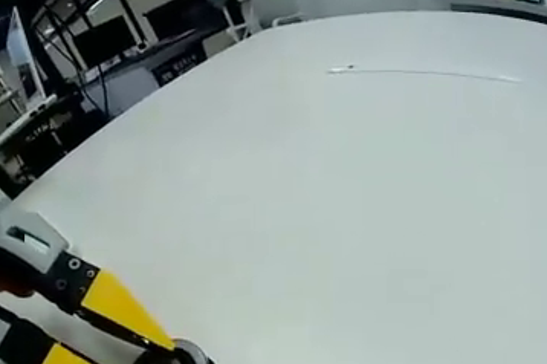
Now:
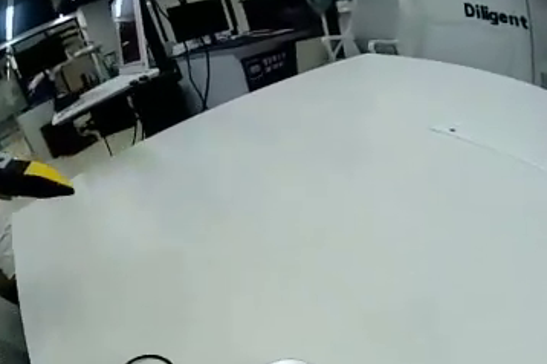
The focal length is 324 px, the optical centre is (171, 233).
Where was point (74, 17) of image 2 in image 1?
out of view
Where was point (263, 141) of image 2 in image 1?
[158, 134]
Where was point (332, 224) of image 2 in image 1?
[223, 188]
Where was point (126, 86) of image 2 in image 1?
[27, 119]
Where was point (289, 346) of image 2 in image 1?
[183, 325]
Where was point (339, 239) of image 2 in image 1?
[232, 200]
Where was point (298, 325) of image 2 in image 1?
[191, 300]
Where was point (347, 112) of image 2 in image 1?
[242, 84]
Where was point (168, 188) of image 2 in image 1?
[70, 204]
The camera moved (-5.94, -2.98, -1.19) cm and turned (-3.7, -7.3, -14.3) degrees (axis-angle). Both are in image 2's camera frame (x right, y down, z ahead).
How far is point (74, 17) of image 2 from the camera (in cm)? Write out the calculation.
In image 1: out of view, so can't triangulate
Depth ≈ 387.4 cm
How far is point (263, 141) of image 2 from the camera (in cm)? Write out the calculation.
In image 1: (158, 134)
Lens distortion: too large to triangulate
Depth ≈ 46.0 cm
